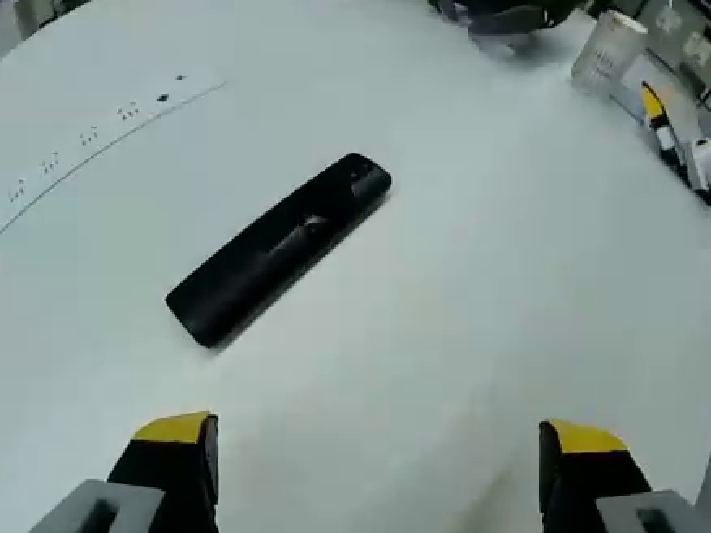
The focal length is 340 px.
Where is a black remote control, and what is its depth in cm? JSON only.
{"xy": [280, 251], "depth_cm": 17.4}
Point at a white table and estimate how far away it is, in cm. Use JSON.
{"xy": [494, 255], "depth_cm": 21.8}
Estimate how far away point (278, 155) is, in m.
0.222
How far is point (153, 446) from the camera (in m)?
0.071
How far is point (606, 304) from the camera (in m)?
0.221
